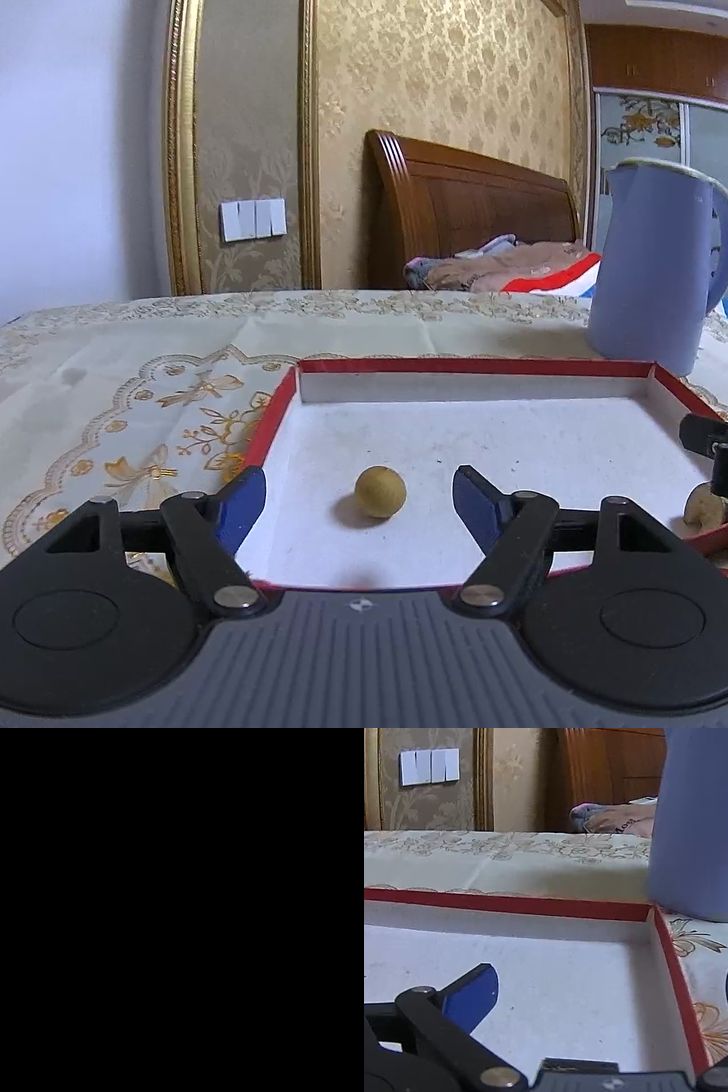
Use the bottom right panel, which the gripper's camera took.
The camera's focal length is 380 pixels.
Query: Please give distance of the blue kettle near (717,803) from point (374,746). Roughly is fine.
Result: Roughly 0.86 m in a straight line.
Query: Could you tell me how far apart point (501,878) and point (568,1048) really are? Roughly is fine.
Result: About 0.27 m apart.
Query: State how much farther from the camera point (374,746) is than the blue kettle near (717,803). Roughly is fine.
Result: by 0.53 m
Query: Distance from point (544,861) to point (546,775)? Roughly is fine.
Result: My estimate is 0.85 m.
